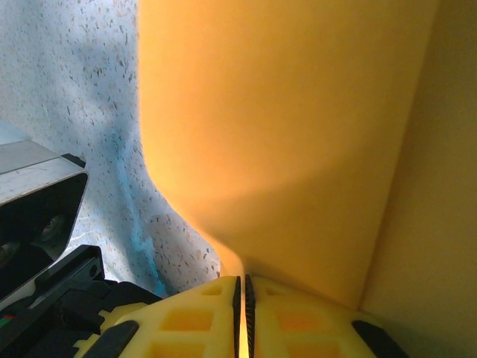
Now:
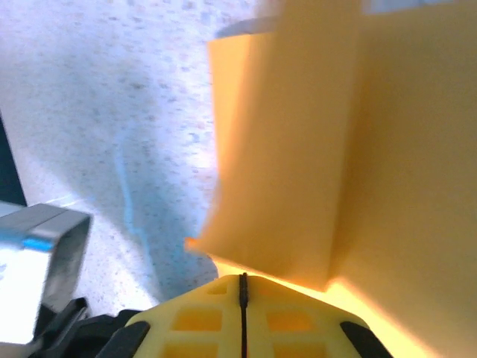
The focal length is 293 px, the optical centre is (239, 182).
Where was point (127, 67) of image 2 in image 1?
[87, 51]
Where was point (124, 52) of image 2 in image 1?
[82, 34]
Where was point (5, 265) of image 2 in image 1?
out of view
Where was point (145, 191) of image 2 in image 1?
[120, 192]
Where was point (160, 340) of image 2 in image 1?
on the gripper
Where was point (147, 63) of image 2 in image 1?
[104, 40]
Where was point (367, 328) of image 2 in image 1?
on the gripper
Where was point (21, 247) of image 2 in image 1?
out of view
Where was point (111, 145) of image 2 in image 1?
[85, 146]
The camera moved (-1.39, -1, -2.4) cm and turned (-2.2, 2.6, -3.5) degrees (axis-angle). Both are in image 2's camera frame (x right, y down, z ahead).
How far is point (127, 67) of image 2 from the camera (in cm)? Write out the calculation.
In image 1: (87, 51)
Lens distortion: small
Without the rotation = (87, 51) rotated by (2.2, -2.6, 3.5) degrees = (76, 24)
Shift in x = 76 - 127 = -51 px
Pixels from centre = 76 - 239 = -163 px
Depth = (focal length * move right - pixels from centre * move ahead) / shift = (293 * (-1.39) - (-163) * (-2.4)) / (-51) = (-407.27 - 391.2) / (-51) = -798.47 / (-51) = 15.7 cm
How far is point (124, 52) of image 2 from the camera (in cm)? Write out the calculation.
In image 1: (82, 34)
Lens distortion: small
Without the rotation = (82, 34) rotated by (2.2, -2.6, 3.5) degrees = (71, 5)
Shift in x = 71 - 124 = -53 px
Pixels from centre = 71 - 239 = -168 px
Depth = (focal length * move right - pixels from centre * move ahead) / shift = (293 * (-1.39) - (-168) * (-2.4)) / (-53) = (-407.27 - 403.2) / (-53) = -810.47 / (-53) = 15.3 cm
